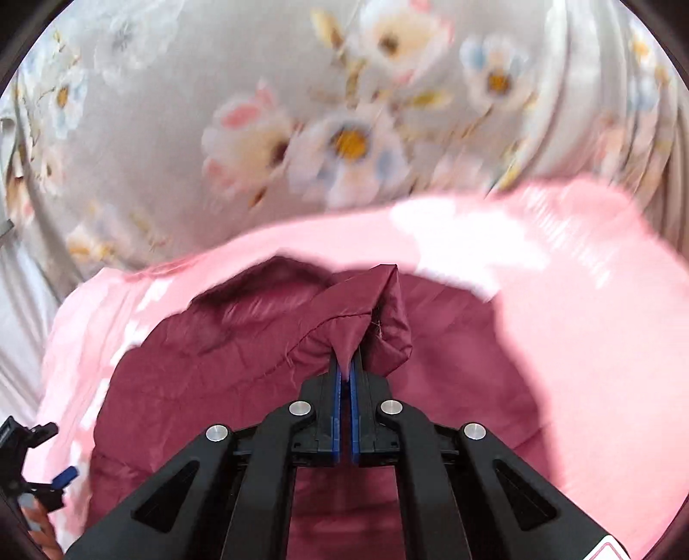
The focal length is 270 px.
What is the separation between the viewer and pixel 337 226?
1.560ft

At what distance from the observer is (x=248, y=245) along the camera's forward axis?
485 millimetres

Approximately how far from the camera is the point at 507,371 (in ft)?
0.623

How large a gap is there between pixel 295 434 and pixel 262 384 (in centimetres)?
20.1

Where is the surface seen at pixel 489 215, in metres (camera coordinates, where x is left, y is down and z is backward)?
(-0.259, -0.136, -0.426)

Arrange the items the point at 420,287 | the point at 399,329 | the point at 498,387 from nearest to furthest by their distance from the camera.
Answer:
1. the point at 399,329
2. the point at 498,387
3. the point at 420,287

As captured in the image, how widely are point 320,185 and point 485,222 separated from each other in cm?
30.5

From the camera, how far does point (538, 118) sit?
1.084 ft

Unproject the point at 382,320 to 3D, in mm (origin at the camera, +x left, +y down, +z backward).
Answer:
(-16, 15, -125)

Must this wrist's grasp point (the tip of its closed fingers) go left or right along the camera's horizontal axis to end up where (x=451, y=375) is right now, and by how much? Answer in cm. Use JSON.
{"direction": "right", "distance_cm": 8.5}

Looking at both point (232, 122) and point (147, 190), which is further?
point (147, 190)

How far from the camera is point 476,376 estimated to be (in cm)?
19.3

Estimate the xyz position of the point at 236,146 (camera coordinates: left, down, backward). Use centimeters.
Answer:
(18.2, -23.5, -36.5)

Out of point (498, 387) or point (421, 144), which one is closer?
point (498, 387)

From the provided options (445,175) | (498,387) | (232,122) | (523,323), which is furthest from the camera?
(445,175)

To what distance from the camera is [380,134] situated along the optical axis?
15.54 inches

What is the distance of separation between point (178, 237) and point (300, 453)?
0.580 meters

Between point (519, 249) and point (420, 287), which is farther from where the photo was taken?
point (519, 249)

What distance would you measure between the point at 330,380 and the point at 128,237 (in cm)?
64.5

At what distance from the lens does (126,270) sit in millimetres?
532

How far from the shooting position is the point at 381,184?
1.555 ft

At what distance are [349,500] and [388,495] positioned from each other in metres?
0.027

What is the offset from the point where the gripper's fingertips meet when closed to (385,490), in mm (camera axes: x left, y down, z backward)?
(-25, 100, -14)

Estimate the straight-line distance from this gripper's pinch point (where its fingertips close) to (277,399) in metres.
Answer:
0.139

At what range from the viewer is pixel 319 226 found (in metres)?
0.484

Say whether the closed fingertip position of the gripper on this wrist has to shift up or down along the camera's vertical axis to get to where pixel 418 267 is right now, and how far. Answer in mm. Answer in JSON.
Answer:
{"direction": "up", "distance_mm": 66}

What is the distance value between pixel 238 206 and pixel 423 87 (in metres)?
0.396
